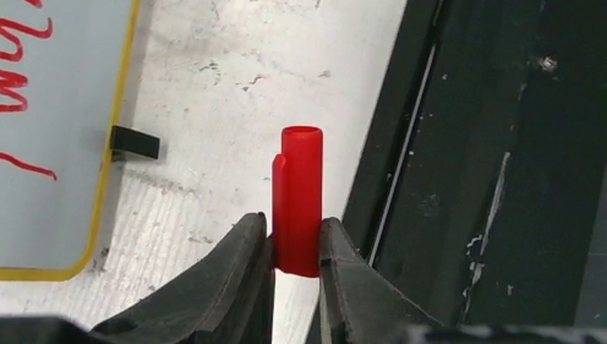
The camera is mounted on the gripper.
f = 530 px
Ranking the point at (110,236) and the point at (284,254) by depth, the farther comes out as the point at (110,236).
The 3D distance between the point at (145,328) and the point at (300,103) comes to 27.3 centimetres.
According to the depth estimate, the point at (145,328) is 7.0 centimetres from the camera.
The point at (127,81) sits 32.4 centimetres from the camera.
